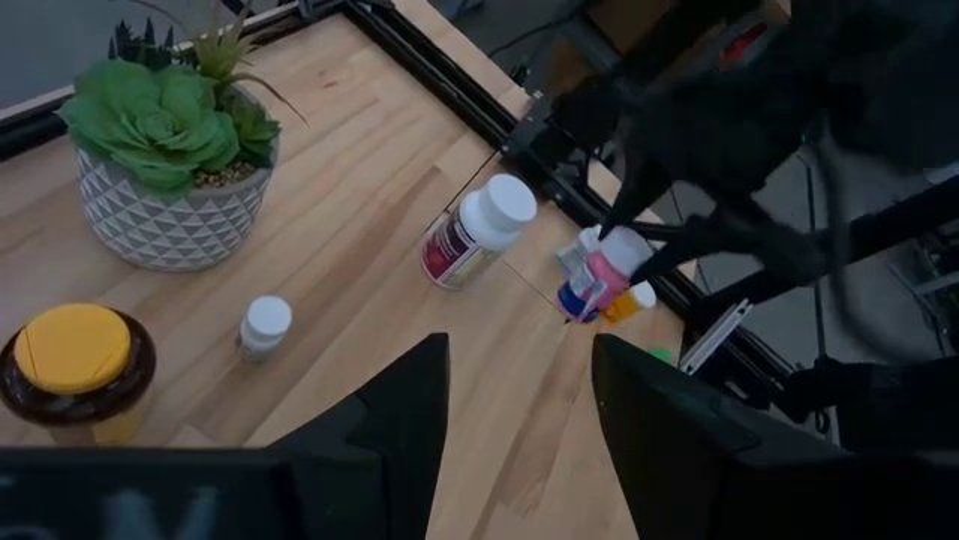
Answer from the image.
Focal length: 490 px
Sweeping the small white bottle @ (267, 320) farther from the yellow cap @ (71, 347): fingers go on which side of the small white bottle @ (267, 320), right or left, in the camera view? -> left
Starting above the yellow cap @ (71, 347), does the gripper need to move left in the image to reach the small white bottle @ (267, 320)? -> no
